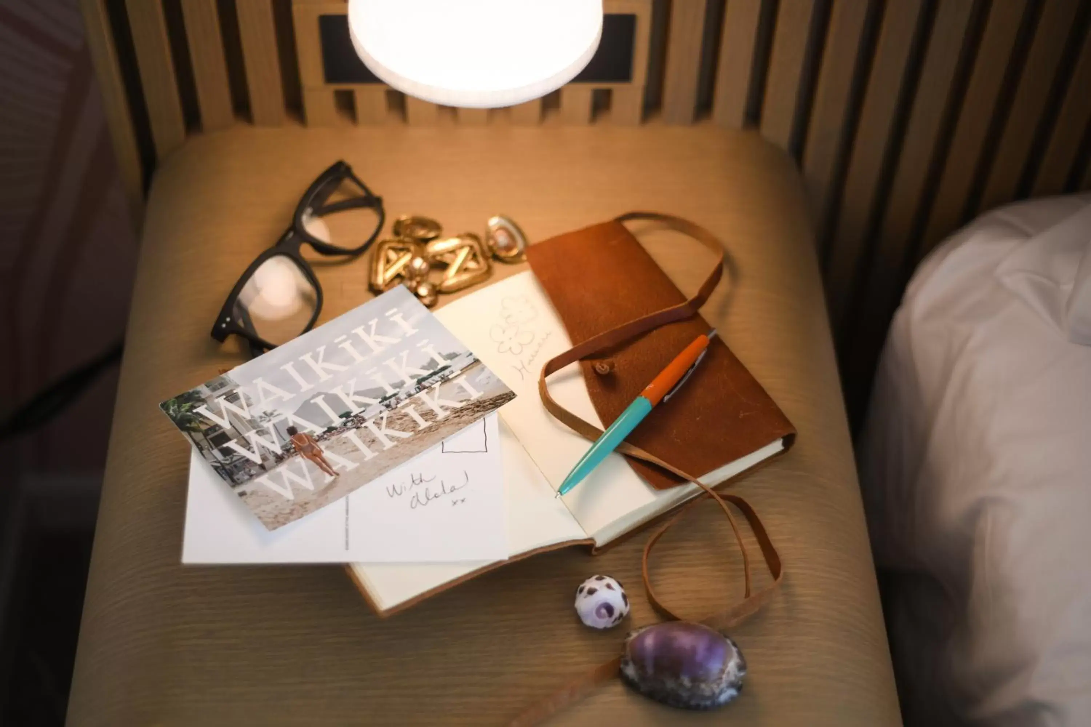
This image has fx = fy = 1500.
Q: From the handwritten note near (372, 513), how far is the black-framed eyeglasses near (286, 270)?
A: Approx. 6.3 in.
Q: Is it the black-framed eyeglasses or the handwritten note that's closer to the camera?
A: The handwritten note.
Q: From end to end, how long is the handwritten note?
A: Approx. 5.4 in.
